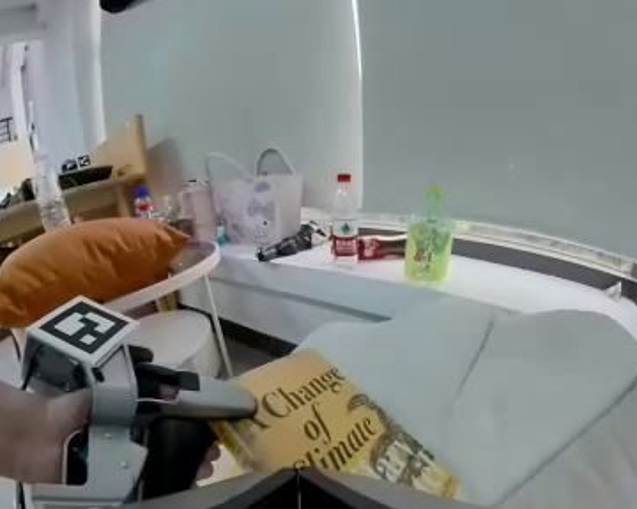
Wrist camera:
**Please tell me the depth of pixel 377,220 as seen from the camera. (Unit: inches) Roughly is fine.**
About 33 inches

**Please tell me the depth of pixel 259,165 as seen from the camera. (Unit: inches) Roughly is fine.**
About 43 inches

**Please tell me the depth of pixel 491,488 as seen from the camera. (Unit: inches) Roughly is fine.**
About 9 inches

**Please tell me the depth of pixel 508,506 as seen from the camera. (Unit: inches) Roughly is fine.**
About 7 inches

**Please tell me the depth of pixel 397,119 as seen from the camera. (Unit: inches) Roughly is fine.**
About 28 inches

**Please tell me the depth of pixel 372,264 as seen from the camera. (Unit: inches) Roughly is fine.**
About 29 inches

